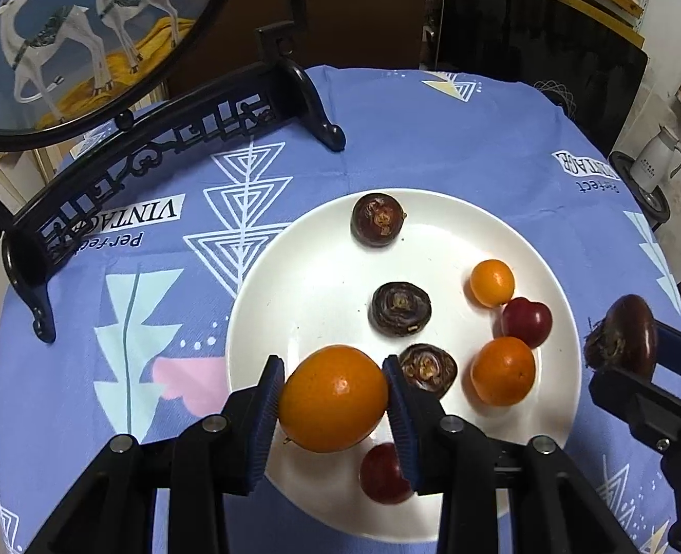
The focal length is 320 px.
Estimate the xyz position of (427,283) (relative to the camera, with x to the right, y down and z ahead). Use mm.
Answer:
(68, 5, 241)

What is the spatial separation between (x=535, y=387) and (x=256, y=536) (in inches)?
9.01

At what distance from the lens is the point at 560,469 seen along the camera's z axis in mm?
52

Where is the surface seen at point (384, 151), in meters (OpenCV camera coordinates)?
(0.049, -0.137, 0.324)

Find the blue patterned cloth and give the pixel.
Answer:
(464, 145)

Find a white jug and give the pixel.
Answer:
(656,159)

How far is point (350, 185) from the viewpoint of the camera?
0.977 feet

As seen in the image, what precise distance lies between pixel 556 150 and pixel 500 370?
338mm

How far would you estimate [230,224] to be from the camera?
27.6cm

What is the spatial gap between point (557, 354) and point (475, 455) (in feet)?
0.634

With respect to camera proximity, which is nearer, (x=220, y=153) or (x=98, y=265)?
(x=98, y=265)

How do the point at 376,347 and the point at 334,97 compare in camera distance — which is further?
the point at 334,97

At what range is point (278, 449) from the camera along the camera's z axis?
16.5 centimetres

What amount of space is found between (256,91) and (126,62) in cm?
14.5

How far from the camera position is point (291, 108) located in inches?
13.00

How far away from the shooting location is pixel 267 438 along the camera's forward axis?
8.4 cm

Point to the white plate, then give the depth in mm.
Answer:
[320, 277], 237 mm

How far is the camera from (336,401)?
0.300 feet

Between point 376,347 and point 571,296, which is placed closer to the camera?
point 376,347

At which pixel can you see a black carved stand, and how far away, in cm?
(150, 154), 26.3 cm

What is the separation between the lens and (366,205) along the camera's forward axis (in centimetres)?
23.6
